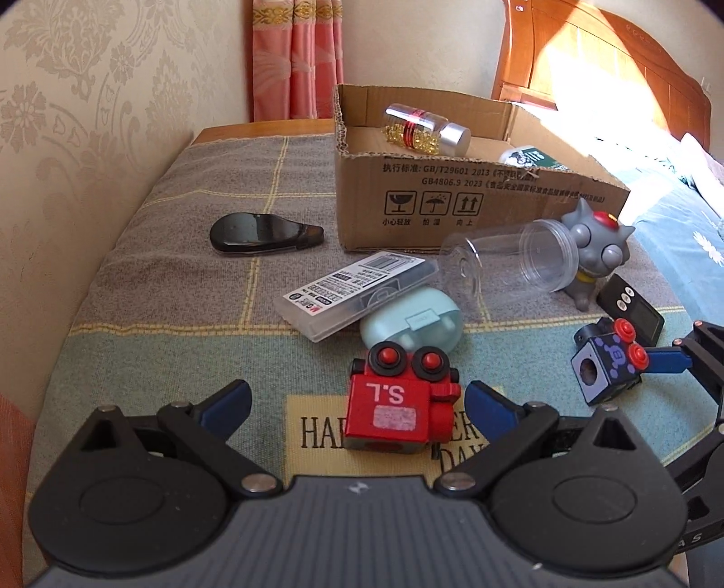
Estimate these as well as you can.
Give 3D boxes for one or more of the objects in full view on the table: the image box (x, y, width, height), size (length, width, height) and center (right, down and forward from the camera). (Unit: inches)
1. red toy train: [344, 341, 117, 112]; [2.0, 1.9, 1.2]; [0.7, 2.1, 6.1] in

